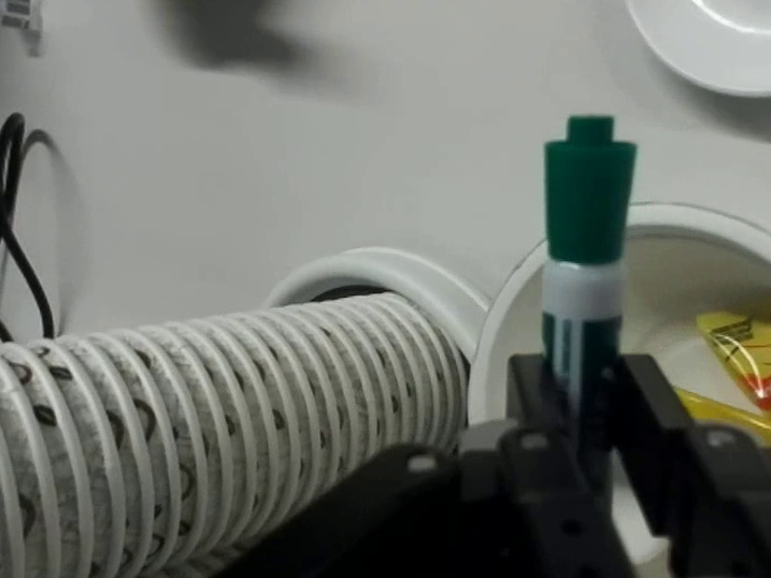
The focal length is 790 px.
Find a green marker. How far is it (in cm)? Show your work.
Pixel: (589, 162)
Opposite edges: (569, 420), (593, 116)
Size in the image = sqrt((593 - 569)^2 + (420 - 116)^2) = 305 px
Physical size ≈ 6.1 cm
Depth = focal length * physical size / size in the image = 790 * 6.1 / 305 = 15.8 cm
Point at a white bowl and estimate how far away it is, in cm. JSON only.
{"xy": [709, 261], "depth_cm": 26.7}
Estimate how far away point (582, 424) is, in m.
0.16
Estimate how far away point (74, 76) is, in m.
0.65
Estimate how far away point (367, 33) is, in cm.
40.8
